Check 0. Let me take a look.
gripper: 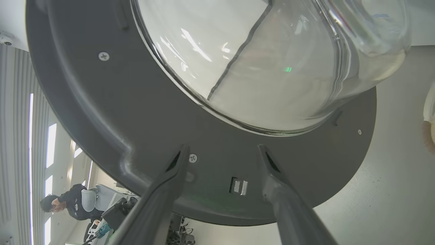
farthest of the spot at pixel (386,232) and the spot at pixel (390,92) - the spot at pixel (390,92)
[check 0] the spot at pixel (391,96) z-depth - 44.0 cm
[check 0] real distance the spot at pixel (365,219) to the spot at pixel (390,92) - 35.0 cm
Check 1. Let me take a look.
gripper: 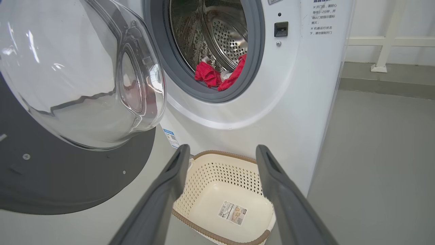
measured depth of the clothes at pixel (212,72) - 50.2 cm
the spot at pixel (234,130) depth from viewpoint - 46.5 cm
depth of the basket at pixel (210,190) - 57.7 cm
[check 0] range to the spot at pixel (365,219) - 39.6 cm
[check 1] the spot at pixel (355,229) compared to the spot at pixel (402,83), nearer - the spot at pixel (355,229)
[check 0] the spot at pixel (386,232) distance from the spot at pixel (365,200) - 7.7 cm
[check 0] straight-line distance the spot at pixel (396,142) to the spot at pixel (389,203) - 15.1 cm
